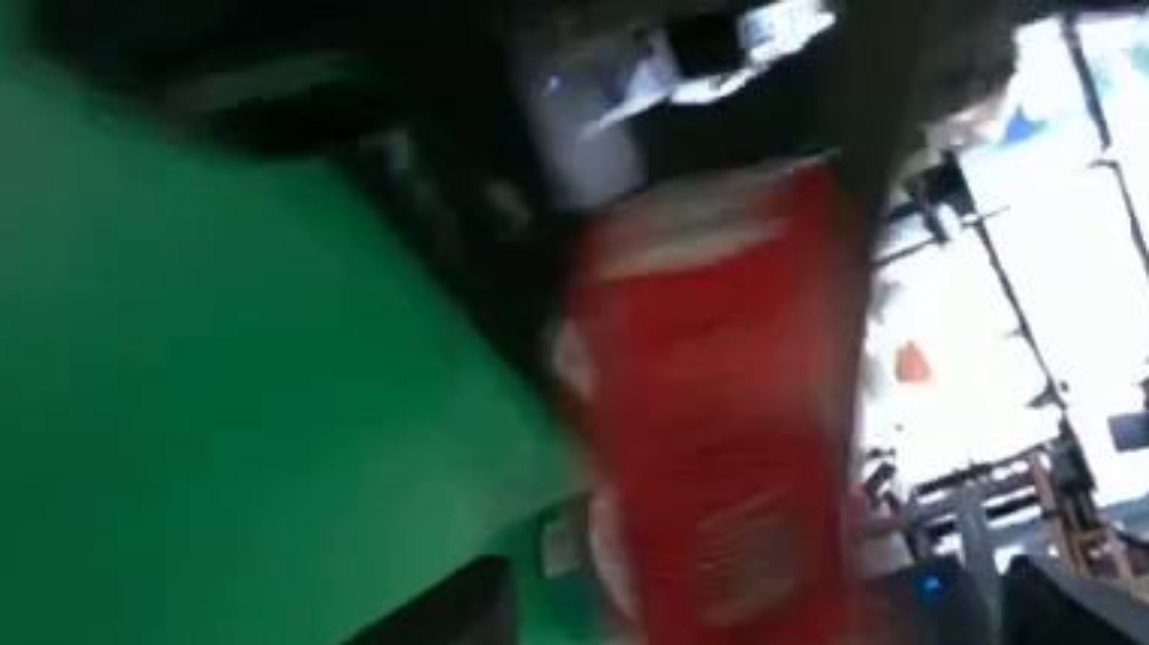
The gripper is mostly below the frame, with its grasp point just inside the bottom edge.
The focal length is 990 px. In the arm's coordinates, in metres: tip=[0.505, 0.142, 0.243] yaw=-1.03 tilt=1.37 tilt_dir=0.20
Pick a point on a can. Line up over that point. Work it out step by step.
Can: pixel (713, 492)
Where the gripper would land: (746, 620)
Gap right in the image: about -0.011 m
Gap up in the image: about 0.010 m
Image right, in the arm's axes = (cos(yaw), sin(yaw)) = (cos(-1.03), sin(-1.03)) = (0.515, -0.857)
Image up, in the arm's axes = (-sin(yaw), cos(yaw)) = (0.857, 0.515)
Move = gap right * image right + gap up * image up = -0.011 * (0.515, -0.857) + 0.010 * (0.857, 0.515) = (0.003, 0.015) m
Goal = tip + move = (0.505, 0.142) + (0.003, 0.015) = (0.508, 0.157) m
Distance to move = sqrt(0.003^2 + 0.015^2) = 0.015 m
Lined up already (within 0.02 m)? 0.015 < 0.02, so yes
